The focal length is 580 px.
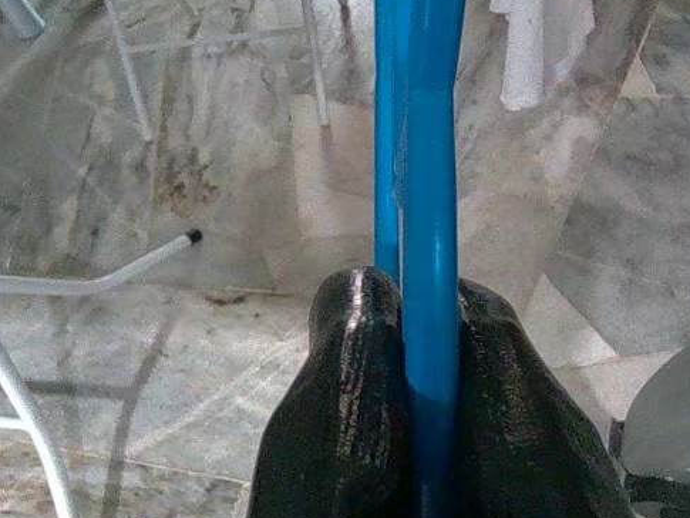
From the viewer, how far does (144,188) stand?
1164 mm

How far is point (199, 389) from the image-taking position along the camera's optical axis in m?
0.902

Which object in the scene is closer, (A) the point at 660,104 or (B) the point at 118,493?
(B) the point at 118,493

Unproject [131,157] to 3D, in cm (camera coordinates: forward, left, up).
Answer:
(122.2, 44.6, 21.3)

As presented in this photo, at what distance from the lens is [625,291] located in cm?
86.1

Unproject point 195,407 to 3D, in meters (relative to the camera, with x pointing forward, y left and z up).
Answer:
(0.886, 0.228, -0.227)

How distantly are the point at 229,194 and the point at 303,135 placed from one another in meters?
0.187

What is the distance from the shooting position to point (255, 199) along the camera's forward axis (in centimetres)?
108.2

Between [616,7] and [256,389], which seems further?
[616,7]

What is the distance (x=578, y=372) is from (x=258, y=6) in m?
1.140

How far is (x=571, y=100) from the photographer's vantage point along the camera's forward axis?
1086mm

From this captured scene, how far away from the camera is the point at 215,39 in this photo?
54.08 inches

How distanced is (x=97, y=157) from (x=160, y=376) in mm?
565

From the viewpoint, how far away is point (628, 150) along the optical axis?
99.9 cm

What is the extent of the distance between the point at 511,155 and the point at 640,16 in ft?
1.518

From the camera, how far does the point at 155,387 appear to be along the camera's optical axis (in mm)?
921

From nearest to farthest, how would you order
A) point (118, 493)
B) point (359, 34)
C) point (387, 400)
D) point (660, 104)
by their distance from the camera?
1. point (387, 400)
2. point (118, 493)
3. point (660, 104)
4. point (359, 34)

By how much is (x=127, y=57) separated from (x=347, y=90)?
0.438 m

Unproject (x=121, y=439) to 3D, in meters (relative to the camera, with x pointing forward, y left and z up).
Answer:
(0.887, 0.340, -0.275)

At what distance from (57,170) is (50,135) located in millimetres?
122

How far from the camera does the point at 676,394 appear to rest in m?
0.322

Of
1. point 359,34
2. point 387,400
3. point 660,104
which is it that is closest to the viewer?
point 387,400
